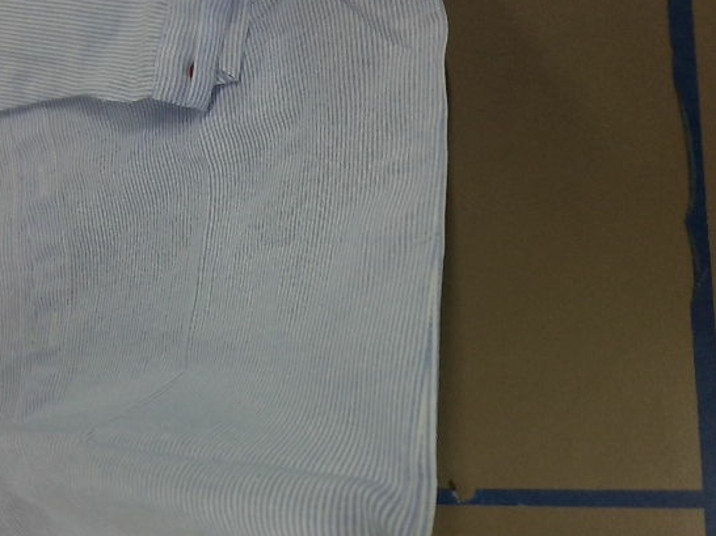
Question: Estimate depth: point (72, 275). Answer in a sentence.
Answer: The camera is 34.7 cm from point (72, 275).

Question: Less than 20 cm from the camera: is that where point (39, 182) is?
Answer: no

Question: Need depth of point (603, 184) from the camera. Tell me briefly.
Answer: Around 28.6 cm.

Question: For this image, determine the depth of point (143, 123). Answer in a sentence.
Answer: It's about 33.7 cm away.

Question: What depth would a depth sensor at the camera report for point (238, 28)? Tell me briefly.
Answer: Looks like 31.6 cm.

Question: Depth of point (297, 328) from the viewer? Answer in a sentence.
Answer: Point (297, 328) sits about 30.0 cm away.

